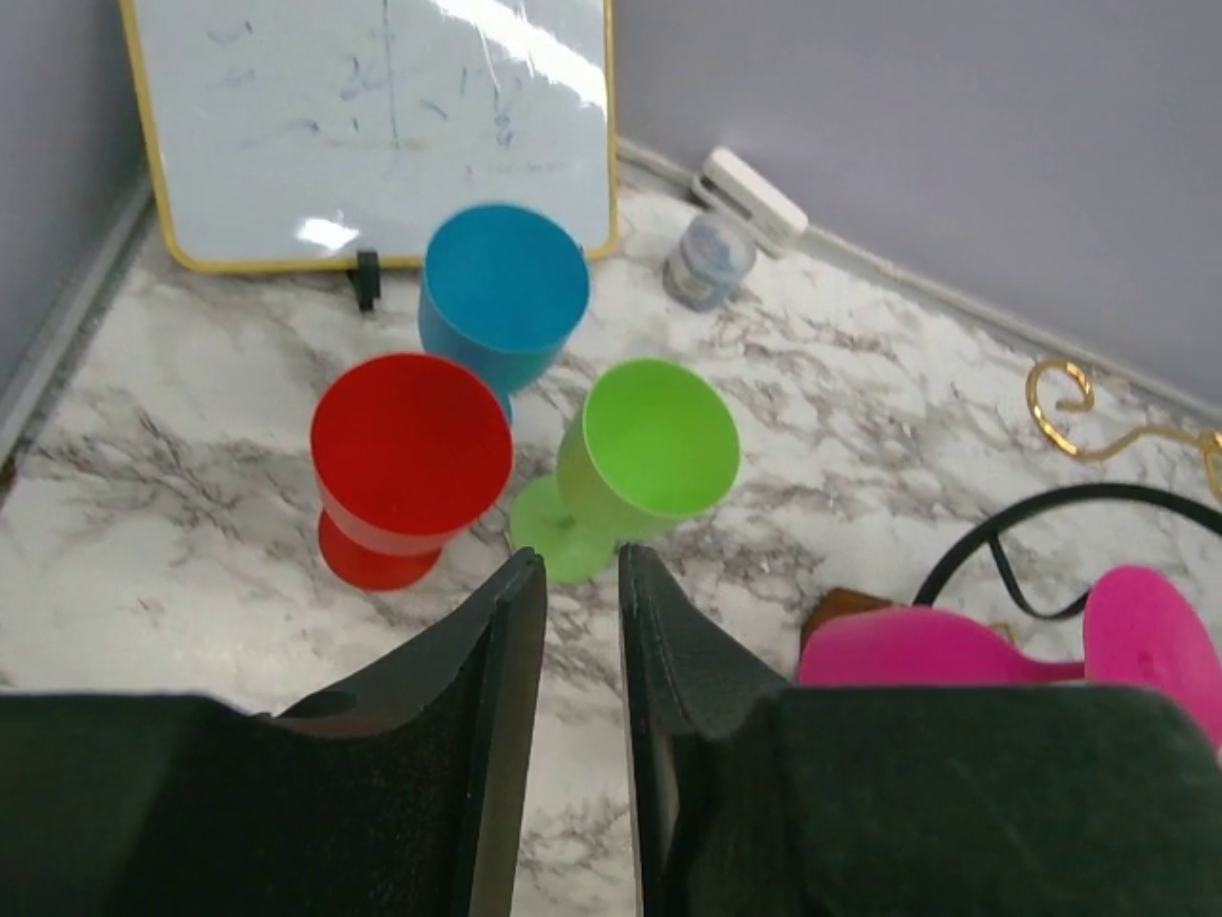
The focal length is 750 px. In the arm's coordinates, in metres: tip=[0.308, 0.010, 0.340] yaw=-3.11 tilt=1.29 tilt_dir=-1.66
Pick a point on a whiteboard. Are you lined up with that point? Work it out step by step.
Whiteboard: pixel (319, 132)
Going straight down, the gripper lands at: (394, 706)
Error right in the picture ≈ -0.088 m
Error up in the picture ≈ 0.330 m
Picture right, in the arm's axes = (cos(yaw), sin(yaw)) = (cos(-3.11), sin(-3.11)) = (-1.000, -0.032)
Picture up, in the arm's axes = (-sin(yaw), cos(yaw)) = (0.032, -1.000)
Move = error right · picture right + error up · picture up = -0.088 · (-1.000, -0.032) + 0.330 · (0.032, -1.000) = (0.099, -0.327) m
New position = tip + move = (0.308, 0.010) + (0.099, -0.327) = (0.407, -0.317) m
Distance to move = √(0.099² + (-0.327)²) = 0.342 m
Lined up (within 0.02 m)? 0.342 ≥ 0.02, so no
